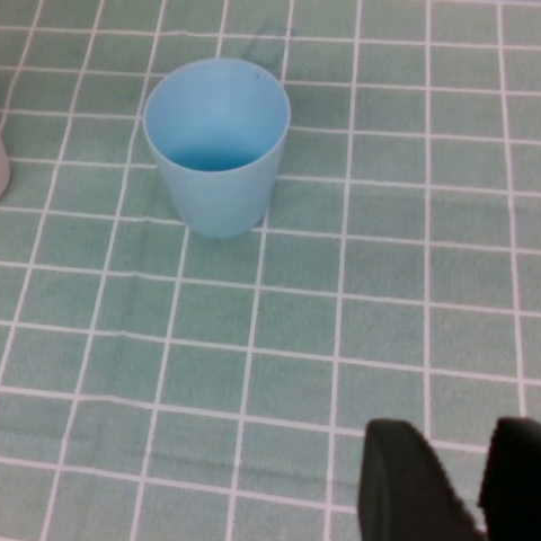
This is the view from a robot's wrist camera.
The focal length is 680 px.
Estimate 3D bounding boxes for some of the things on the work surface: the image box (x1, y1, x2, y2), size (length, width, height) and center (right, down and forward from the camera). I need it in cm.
light blue cup: [143, 59, 291, 238]; [7.6, 7.5, 8.7]; [-3.0, -6.4, 40.2] cm

